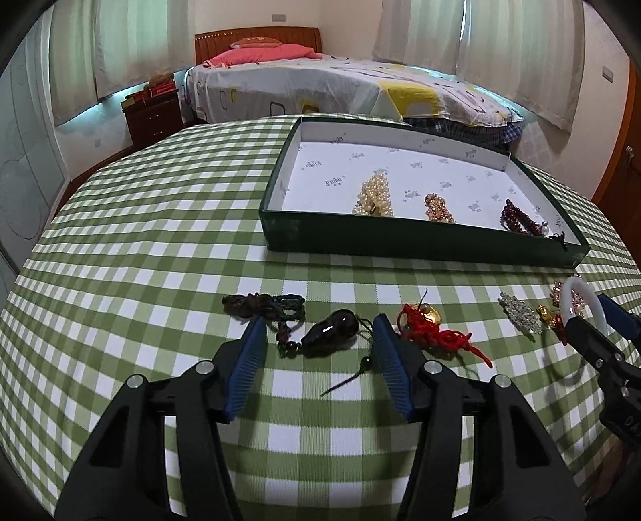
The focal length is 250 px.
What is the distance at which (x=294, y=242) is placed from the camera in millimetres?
158

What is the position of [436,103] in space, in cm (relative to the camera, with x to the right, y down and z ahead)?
(30.1, -40.0, 49.2)

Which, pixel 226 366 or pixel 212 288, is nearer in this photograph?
pixel 226 366

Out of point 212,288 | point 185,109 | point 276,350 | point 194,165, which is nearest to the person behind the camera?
point 276,350

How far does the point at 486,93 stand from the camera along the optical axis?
3.433 ft

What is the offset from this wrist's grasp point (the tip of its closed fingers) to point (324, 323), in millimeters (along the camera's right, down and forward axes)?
(2, -3, -11)

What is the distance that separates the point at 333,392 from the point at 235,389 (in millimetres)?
55

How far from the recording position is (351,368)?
0.12 m

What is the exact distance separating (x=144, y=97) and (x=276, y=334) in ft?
6.70

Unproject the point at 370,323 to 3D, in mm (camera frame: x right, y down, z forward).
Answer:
(28, 36, 133)

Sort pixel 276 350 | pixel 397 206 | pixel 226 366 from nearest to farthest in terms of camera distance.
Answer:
pixel 226 366 → pixel 276 350 → pixel 397 206

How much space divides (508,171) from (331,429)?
404mm

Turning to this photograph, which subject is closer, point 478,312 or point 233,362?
point 233,362

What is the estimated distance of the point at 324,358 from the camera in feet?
0.39

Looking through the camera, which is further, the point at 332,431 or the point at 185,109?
the point at 185,109

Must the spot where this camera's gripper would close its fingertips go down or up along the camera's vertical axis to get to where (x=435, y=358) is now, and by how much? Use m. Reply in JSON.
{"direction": "down", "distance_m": 0.020}

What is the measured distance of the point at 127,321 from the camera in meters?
0.12

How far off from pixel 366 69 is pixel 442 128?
1.244 ft

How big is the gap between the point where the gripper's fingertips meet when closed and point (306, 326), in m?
0.008

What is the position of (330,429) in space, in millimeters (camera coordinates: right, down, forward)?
(5, 78, 94)

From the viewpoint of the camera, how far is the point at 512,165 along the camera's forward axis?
0.887ft

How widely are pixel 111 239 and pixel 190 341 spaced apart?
152 millimetres

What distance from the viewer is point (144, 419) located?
0.05 m

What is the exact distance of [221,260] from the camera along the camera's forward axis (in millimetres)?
160

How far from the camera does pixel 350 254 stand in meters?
0.17

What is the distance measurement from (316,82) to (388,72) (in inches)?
14.85

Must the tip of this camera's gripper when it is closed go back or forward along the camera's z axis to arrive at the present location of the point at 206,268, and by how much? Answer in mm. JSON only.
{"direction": "forward", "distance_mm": 25}
